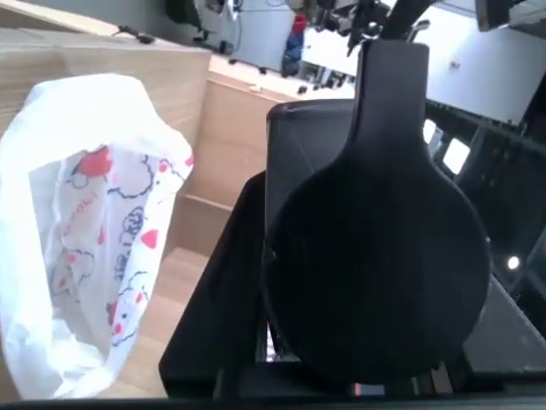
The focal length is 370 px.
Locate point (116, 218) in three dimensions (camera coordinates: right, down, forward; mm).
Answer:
(-195, 16, 479)

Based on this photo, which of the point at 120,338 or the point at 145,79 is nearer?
the point at 120,338

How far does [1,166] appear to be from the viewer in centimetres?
30.6

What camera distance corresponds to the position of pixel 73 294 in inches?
19.46

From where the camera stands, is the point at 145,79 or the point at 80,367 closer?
the point at 80,367

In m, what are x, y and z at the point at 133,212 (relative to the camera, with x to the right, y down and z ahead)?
(-0.173, 0.009, 0.475)

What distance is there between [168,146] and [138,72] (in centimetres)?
17.3

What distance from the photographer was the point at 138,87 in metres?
0.43

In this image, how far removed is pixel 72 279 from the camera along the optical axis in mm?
501

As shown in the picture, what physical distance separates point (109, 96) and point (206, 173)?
0.50 metres

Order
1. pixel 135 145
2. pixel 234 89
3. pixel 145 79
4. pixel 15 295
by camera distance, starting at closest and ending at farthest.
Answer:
pixel 15 295, pixel 135 145, pixel 145 79, pixel 234 89

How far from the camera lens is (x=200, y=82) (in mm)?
772

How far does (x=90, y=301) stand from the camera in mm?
487

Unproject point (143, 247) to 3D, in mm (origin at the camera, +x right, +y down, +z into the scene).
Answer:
(-161, 54, 478)

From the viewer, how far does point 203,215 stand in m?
0.90

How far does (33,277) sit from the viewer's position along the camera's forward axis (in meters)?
0.35

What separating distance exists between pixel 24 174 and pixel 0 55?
0.353ft

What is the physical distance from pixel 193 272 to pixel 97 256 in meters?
0.39

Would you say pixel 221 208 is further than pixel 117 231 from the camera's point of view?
Yes

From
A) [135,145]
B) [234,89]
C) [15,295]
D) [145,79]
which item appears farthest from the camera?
[234,89]

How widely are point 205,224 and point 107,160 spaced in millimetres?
443

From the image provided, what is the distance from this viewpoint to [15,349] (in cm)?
35.1

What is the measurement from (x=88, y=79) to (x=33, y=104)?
58mm
